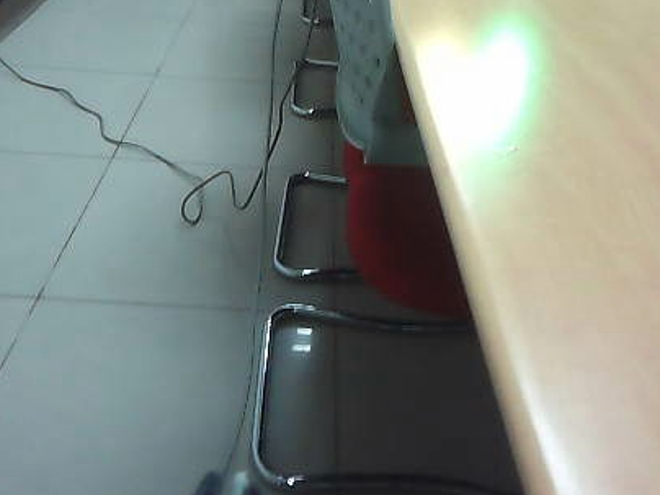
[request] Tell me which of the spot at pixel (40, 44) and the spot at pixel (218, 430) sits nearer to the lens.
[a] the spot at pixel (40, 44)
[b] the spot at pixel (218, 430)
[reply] b
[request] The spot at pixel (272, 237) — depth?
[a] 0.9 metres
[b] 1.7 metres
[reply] b
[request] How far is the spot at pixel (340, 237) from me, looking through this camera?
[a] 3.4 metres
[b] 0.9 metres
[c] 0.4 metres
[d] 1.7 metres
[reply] d
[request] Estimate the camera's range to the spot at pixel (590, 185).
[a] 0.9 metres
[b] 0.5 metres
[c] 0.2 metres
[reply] b
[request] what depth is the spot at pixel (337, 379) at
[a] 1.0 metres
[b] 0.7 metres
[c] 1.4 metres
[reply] c
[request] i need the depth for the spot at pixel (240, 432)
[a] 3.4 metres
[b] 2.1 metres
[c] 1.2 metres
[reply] c
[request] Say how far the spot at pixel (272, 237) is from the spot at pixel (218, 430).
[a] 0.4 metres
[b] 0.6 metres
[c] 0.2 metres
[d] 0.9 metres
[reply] b
